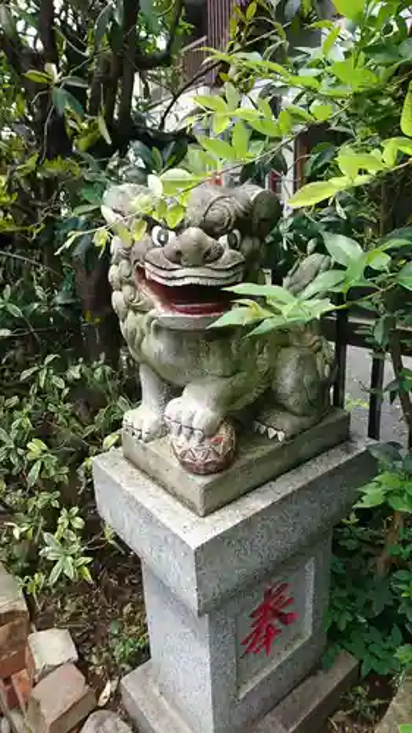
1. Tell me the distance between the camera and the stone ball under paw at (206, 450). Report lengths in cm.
Roughly 136 cm
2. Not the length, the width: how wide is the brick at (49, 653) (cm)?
Roughly 11 cm
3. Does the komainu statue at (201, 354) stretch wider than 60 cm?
No
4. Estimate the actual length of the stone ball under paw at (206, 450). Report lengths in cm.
Roughly 11 cm
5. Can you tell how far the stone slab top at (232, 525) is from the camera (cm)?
Roughly 136 cm
